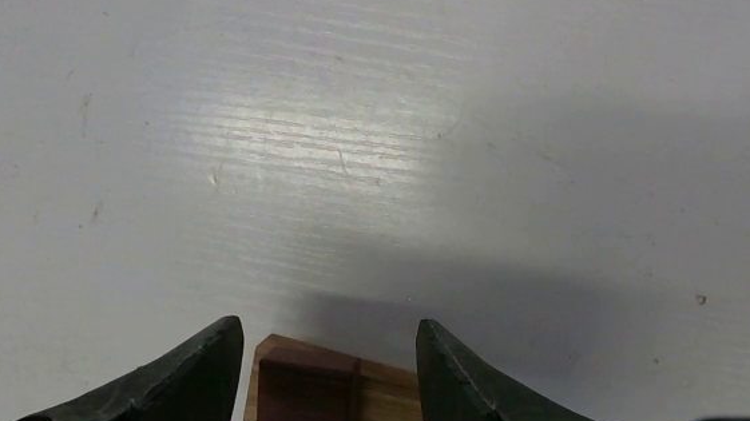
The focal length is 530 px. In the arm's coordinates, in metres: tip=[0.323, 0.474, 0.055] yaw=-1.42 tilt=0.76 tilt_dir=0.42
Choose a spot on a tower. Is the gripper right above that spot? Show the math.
Tower: at (329, 402)
Going straight down, the gripper lands at: (355, 307)
Error right in the picture ≈ -0.002 m
Error up in the picture ≈ -0.024 m
Picture right, in the arm's axes = (cos(yaw), sin(yaw)) = (cos(-1.42), sin(-1.42)) = (0.150, -0.989)
Picture up, in the arm's axes = (-sin(yaw), cos(yaw)) = (0.989, 0.150)
Move = error right × picture right + error up × picture up = -0.002 × (0.150, -0.989) + (-0.024) × (0.989, 0.150) = (-0.024, -0.002) m
Target = tip + move = (0.323, 0.474) + (-0.024, -0.002) = (0.299, 0.472) m
Length of the move = √((-0.024)² + (-0.002)²) = 0.024 m
Lined up (within 0.02 m)? 0.024 ≥ 0.02, so no
